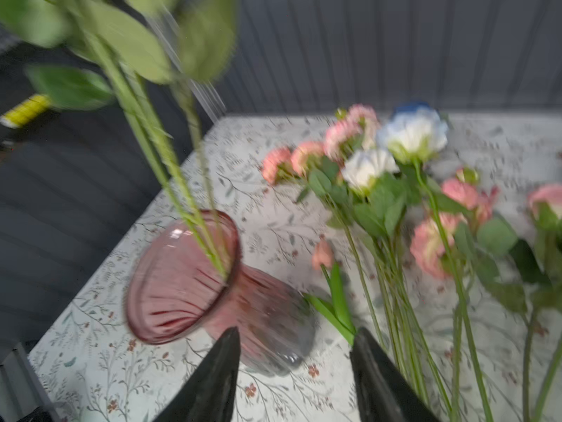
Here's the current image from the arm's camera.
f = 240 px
Approach-axis distance from fingertips to the small pink tulip @ 323,256, please.
a: 218mm b: 101mm c: 47mm d: 22mm
=> a
How far do I need to slide sideways to line up with the small pink tulip @ 323,256?
a: right 43mm b: left 43mm
=> a
